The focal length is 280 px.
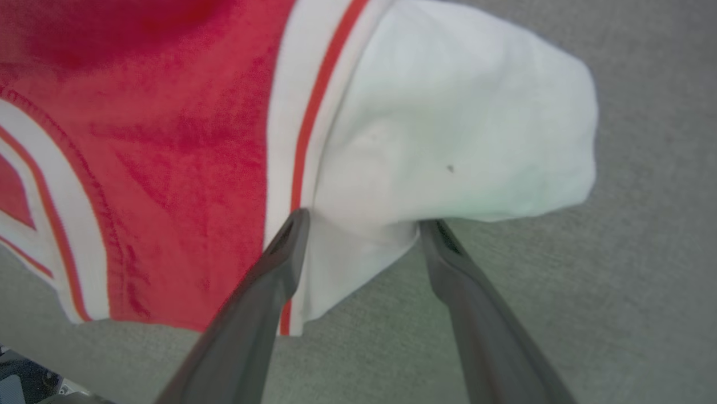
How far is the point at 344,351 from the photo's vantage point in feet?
0.397

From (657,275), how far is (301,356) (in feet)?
0.535

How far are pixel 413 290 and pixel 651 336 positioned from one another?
0.115m

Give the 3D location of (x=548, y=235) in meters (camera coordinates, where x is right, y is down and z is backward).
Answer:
(0.080, 0.014, -0.116)

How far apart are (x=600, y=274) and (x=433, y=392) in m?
0.090

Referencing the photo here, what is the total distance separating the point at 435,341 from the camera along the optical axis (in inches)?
4.71

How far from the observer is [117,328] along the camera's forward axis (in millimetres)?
123

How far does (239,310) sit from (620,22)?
183mm

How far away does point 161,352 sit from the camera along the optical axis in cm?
12.5

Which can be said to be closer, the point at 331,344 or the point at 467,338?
the point at 467,338

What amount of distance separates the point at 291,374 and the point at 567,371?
124 millimetres

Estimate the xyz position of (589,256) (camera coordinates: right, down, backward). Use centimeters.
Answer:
(10.0, 2.4, -11.6)

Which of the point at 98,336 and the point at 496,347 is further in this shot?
the point at 98,336

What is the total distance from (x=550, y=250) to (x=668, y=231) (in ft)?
0.187

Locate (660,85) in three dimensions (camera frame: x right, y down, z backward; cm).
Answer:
(13.4, -5.2, -11.5)

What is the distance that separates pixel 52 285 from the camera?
117 millimetres

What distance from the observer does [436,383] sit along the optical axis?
0.123 metres

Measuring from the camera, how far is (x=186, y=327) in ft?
0.387

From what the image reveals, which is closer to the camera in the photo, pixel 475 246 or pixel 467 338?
pixel 467 338

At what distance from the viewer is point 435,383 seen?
0.123 meters

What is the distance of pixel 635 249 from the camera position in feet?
0.383
